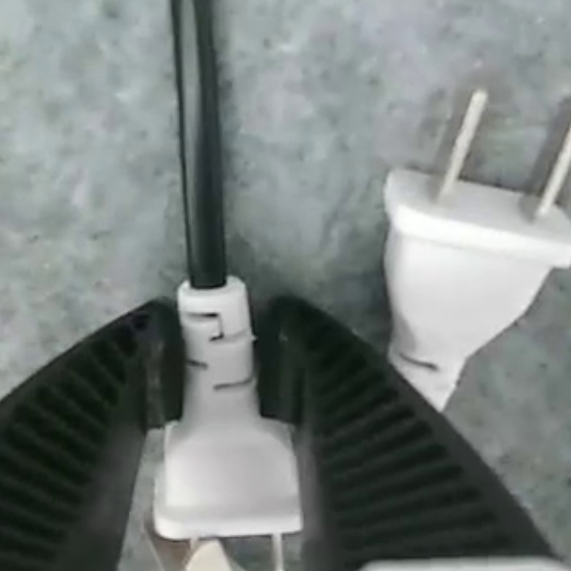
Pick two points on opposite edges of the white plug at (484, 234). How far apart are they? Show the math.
Actual span: about 2.5 cm
Opposite edges: (414, 170), (541, 285)
Span in pixels = sqrt((541 - 414)^2 + (285 - 170)^2) = 171 px
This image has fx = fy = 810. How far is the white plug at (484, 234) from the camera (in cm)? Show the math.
Distance = focal length * actual span / span in pixels = 810 * 2.5 / 171 = 11.8 cm
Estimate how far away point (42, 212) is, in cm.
11.4
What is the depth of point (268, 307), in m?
0.12
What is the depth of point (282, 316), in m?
0.12
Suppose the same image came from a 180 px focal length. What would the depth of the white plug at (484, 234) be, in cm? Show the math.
Distance = focal length * actual span / span in pixels = 180 * 2.5 / 171 = 2.6 cm
